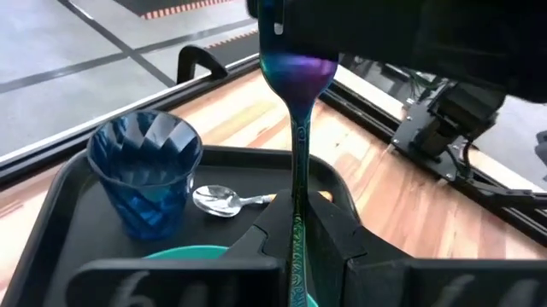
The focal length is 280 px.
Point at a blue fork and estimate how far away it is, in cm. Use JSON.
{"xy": [299, 72], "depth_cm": 8.2}
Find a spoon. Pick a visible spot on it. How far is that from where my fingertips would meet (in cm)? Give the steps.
Where the fingertips would meet: at (300, 203), depth ~ 11.0 cm
Spoon: at (217, 199), depth ~ 33.8 cm
Ahead = object depth - fingertip depth = 33.8 - 11.0 = 22.8 cm
Right of the fingertips ~ -8.0 cm
Down from the fingertips ~ 3.5 cm
Total distance = sqrt(ahead**2 + right**2 + down**2) = sqrt(22.8**2 + (-8.0)**2 + 3.5**2) = 24.4 cm
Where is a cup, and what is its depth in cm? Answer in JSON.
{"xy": [145, 146], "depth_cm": 26.2}
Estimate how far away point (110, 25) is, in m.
2.09
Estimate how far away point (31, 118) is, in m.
1.35
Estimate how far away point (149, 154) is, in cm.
26.5
